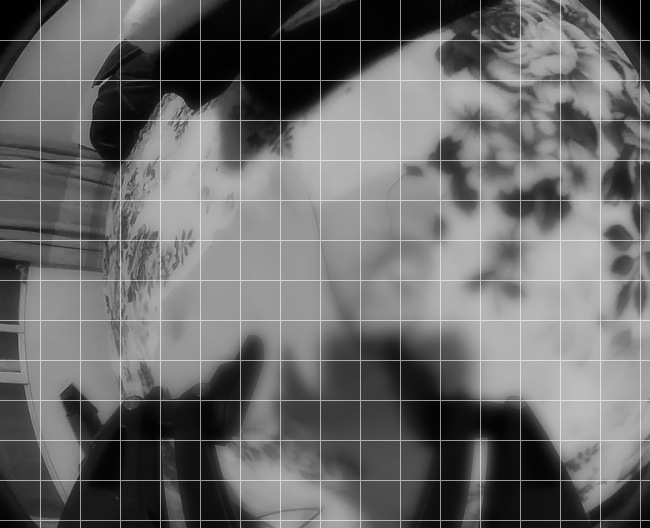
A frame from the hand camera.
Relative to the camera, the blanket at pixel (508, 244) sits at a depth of 13.3 centimetres.
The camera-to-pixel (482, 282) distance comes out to 14.3 centimetres.
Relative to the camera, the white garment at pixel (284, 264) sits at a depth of 23.6 centimetres.
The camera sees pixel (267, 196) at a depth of 25.6 centimetres.
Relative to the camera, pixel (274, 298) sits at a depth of 24.0 centimetres.
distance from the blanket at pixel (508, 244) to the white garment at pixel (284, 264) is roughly 19.1 centimetres
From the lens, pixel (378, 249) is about 18.6 centimetres away.
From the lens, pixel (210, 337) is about 28.2 centimetres away.
